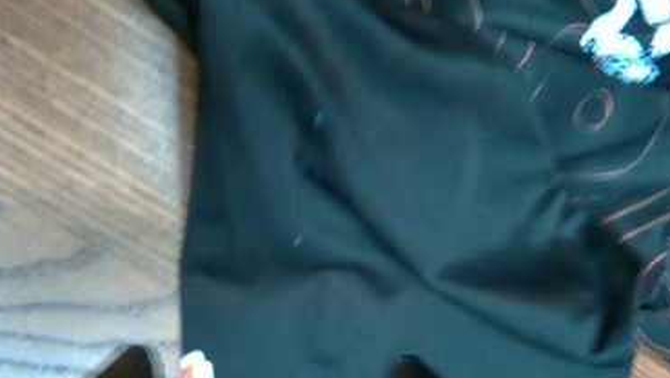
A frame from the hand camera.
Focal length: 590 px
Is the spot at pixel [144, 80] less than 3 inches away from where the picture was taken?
No.

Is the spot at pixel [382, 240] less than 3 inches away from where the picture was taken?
No.

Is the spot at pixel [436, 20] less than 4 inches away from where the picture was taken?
No.

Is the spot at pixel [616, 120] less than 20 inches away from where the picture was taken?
Yes.

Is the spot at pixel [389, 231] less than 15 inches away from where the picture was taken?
Yes.

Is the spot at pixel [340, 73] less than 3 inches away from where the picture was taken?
No.

